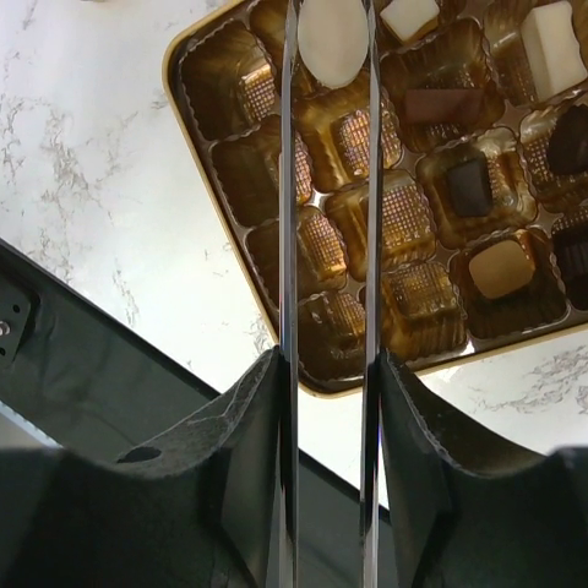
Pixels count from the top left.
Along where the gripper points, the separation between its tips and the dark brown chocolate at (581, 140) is 10 cm.
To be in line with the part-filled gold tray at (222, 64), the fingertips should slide 5 cm left.
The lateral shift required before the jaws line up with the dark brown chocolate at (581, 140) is 11 cm right.
